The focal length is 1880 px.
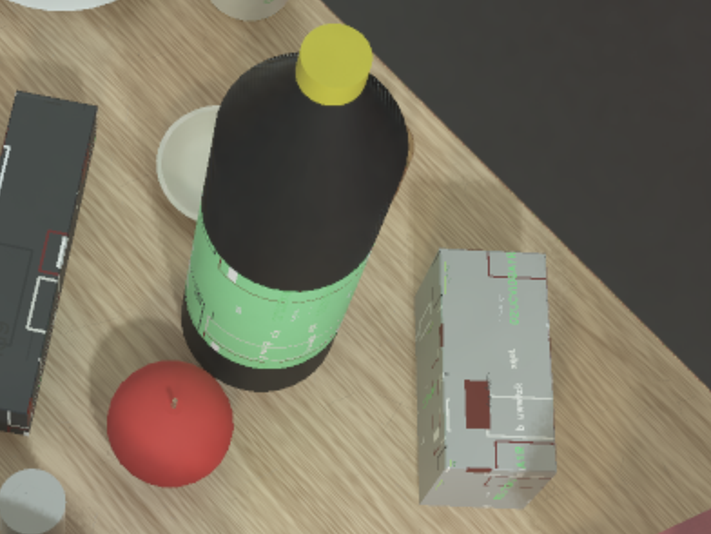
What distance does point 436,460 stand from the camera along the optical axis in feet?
3.249

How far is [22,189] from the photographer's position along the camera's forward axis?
1.023 metres

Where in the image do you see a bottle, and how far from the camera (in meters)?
(291,209), 0.824 meters

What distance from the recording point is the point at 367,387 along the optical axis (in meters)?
1.054

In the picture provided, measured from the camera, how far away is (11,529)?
927 mm

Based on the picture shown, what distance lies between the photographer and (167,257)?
3.494ft
